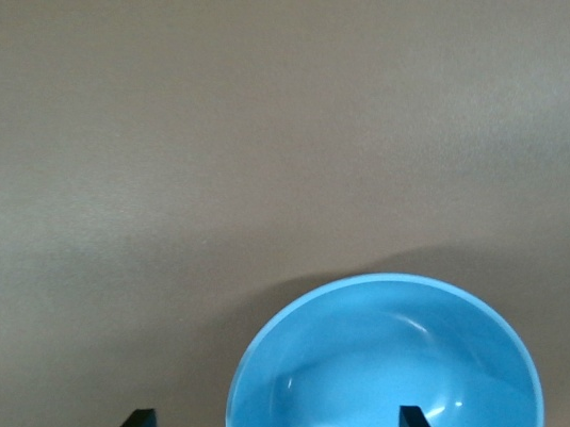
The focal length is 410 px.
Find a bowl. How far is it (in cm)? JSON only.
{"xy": [383, 388], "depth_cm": 22.0}
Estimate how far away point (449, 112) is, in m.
0.202
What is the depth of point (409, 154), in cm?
20.6
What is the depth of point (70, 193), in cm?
21.2
